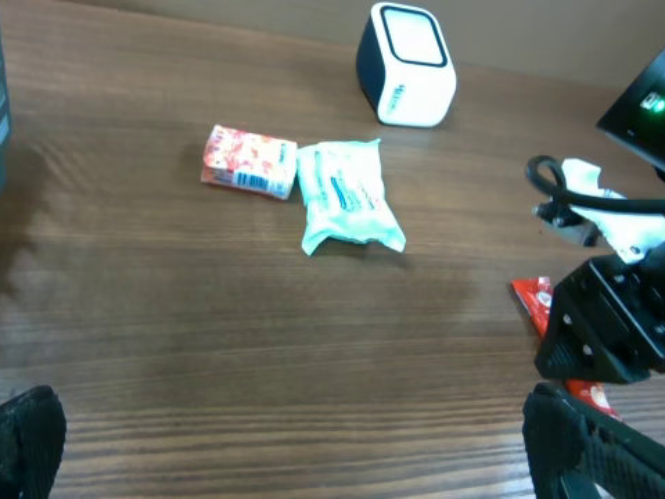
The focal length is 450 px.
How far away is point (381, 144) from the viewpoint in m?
0.479

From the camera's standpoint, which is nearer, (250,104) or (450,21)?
(250,104)

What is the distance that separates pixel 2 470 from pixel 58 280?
0.232m

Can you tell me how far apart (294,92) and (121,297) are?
1.046ft

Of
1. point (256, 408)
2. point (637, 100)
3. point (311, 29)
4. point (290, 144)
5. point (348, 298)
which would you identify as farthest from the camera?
point (311, 29)

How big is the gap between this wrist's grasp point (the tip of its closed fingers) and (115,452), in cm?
17.5

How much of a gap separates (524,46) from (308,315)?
1.996ft

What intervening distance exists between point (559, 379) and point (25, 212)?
386mm

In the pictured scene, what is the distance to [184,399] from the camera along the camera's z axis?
0.811 feet

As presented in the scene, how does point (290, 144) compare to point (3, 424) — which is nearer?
point (3, 424)

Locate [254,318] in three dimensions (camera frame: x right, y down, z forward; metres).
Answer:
(-0.052, 0.045, 0.295)

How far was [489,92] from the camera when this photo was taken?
2.131 feet

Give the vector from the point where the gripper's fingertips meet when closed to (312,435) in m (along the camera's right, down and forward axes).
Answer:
(-0.003, 0.073, 0.162)

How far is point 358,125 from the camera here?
19.33 inches

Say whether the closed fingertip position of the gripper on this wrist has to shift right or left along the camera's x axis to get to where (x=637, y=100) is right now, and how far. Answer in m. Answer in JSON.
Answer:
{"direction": "right", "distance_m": 0.149}

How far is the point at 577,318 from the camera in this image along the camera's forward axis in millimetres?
280

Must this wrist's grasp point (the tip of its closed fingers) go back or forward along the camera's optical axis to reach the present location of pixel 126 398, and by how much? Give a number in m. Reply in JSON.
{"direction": "forward", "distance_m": 0.143}

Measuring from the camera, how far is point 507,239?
43.2cm

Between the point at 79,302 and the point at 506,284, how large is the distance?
32.7 cm

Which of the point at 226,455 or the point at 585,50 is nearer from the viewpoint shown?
the point at 226,455

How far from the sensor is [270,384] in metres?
0.269

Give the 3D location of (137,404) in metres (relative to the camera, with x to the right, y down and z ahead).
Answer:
(-0.107, 0.085, 0.237)

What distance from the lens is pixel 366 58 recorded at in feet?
1.727

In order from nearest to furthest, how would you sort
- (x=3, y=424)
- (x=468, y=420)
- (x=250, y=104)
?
(x=3, y=424), (x=468, y=420), (x=250, y=104)

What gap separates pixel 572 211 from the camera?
0.997ft

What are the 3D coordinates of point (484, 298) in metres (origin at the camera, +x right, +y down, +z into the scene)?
(0.121, 0.040, 0.371)

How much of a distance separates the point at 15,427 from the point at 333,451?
0.207 metres
